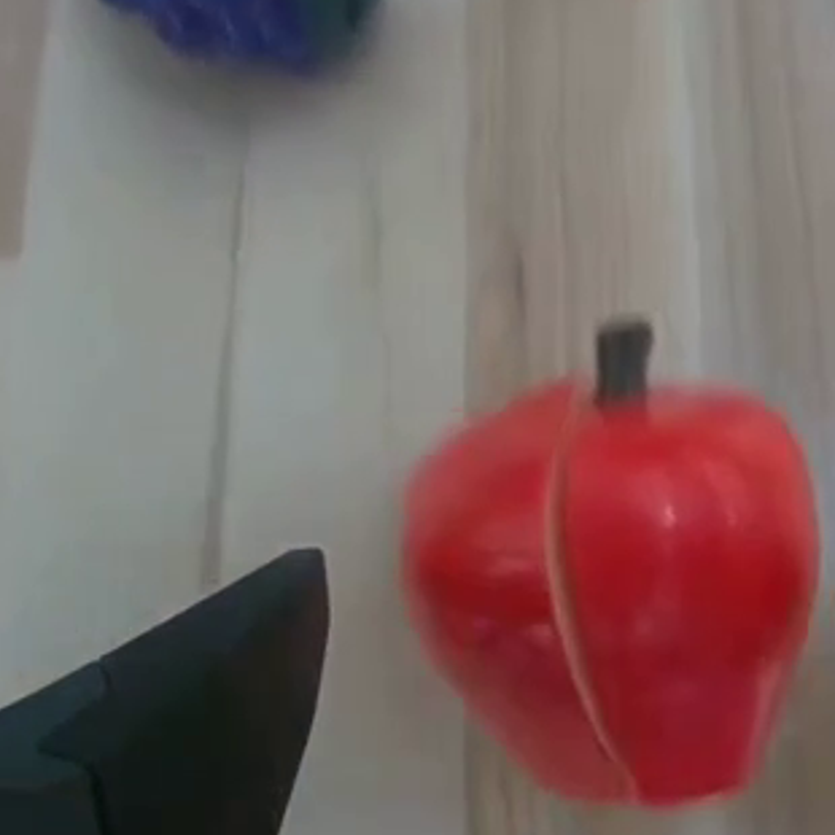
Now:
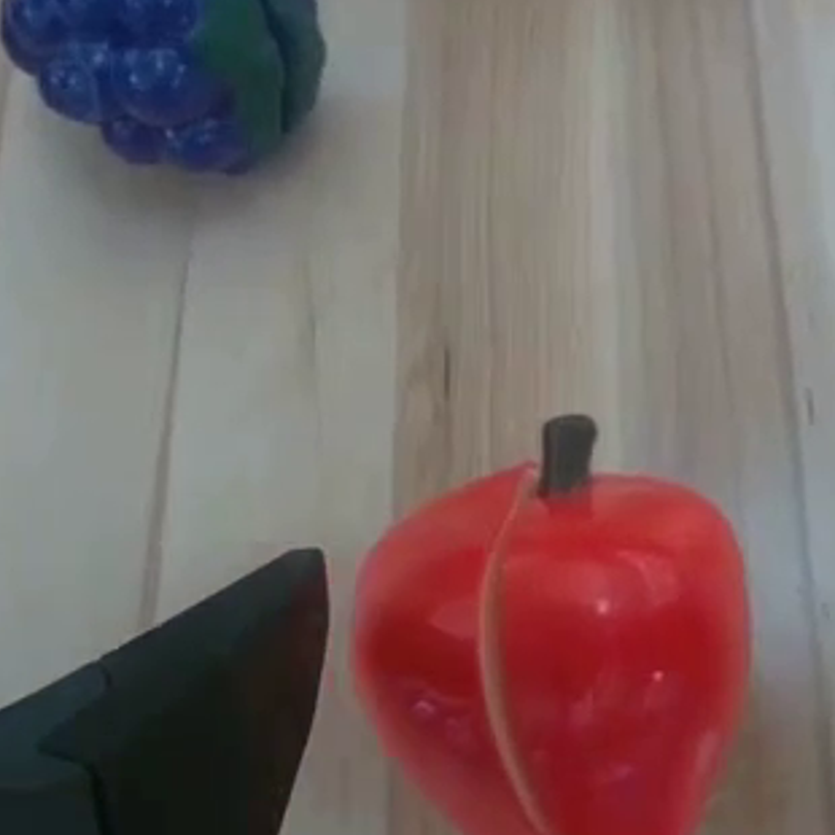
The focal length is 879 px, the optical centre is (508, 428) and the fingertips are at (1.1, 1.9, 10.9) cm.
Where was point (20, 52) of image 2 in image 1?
out of view
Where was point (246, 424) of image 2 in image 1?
[312, 338]
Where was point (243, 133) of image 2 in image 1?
[307, 26]
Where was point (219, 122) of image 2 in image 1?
[282, 15]
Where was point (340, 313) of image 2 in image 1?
[407, 221]
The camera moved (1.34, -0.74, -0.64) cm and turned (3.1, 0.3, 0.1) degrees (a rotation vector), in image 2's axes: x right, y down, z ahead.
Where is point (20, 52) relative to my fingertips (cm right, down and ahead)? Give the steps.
In image 1: out of view, so can't triangulate
Estimated depth ≈ 16.3 cm
Right of the camera ≈ -9.2 cm
Down from the camera ≈ -7.1 cm
Offset = (right, down, depth) - fingertips = (-9.2, -7.1, 16.3) - (1.1, 1.9, 10.9) = (-10.3, -9.0, 5.4) cm
Between the fingers? no
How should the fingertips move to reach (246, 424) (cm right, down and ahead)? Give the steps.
In image 1: (312, 338)
Lens distortion: small
Without the rotation = (312, 338) rotated by (-3.1, -0.3, -0.1) degrees = (308, 386)
Shift in x = 308 - 246 = 62 px
Pixels from centre = 308 - 508 = -200 px
Depth = (focal length * move right - pixels from centre * move ahead) / shift = (879 * 1.34 - (-200) * (-0.64)) / 62 = (1177.86 - 128) / 62 = 1049.86 / 62 = 16.9 cm
Right of the camera = (x - centre x) * depth / focal length = (246 - 508) * 16.9 / 879 = -5.0 cm
Down from the camera = (y - centre y) * depth / focal length = (424 - 428) * 16.9 / 879 = -0.1 cm
Offset = (right, down, depth) - fingertips = (-5.0, -0.1, 16.9) - (1.1, 1.9, 10.9) = (-6.1, -2.0, 6.0) cm
Between the fingers? no
